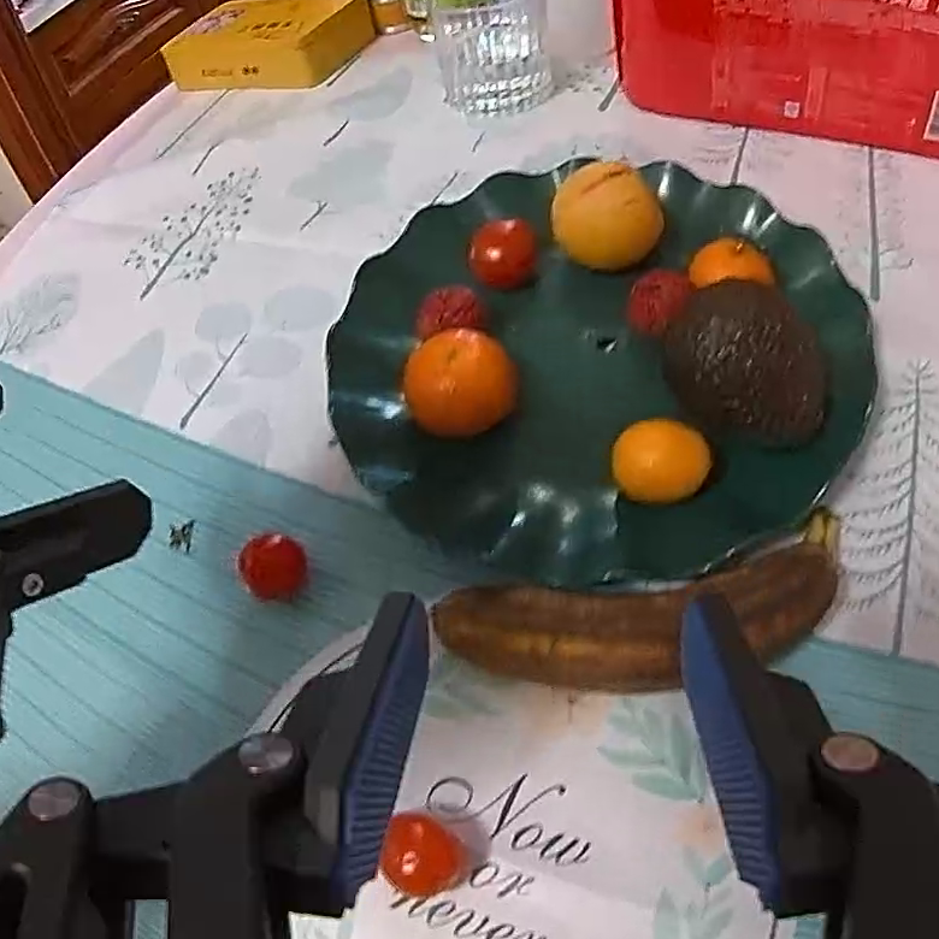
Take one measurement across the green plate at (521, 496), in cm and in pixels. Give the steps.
Physical size ≈ 23.4 cm
Edge pixels: (329, 390), (872, 351)
Apparent size = √((872 - 329)² + (390 - 351)²) = 544 px
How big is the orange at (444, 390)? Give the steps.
Physical size ≈ 4.6 cm
Edge pixels: (408, 408), (509, 358)
Apparent size = √((509 - 408)² + (408 - 358)²) = 113 px
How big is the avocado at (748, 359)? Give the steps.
Physical size ≈ 6.5 cm
Edge pixels: (663, 339), (827, 379)
Apparent size = √((827 - 663)² + (379 - 339)²) = 169 px
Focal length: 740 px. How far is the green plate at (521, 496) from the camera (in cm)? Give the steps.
Depth = focal length · physical size / apparent size = 740 · 23.4 / 544 = 31.8 cm
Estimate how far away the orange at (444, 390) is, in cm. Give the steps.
Depth = focal length · physical size / apparent size = 740 · 4.6 / 113 = 30.1 cm
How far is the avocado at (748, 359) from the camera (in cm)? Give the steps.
Depth = focal length · physical size / apparent size = 740 · 6.5 / 169 = 28.5 cm
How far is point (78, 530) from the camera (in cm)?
13.0
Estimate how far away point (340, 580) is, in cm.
28.0
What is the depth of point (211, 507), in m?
0.305
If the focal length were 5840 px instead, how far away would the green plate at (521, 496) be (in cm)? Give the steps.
Depth = focal length · physical size / apparent size = 5840 · 23.4 / 544 = 251.2 cm
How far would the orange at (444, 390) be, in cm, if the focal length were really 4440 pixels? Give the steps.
Depth = focal length · physical size / apparent size = 4440 · 4.6 / 113 = 180.7 cm
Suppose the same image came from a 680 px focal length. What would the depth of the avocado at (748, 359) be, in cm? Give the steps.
Depth = focal length · physical size / apparent size = 680 · 6.5 / 169 = 26.2 cm
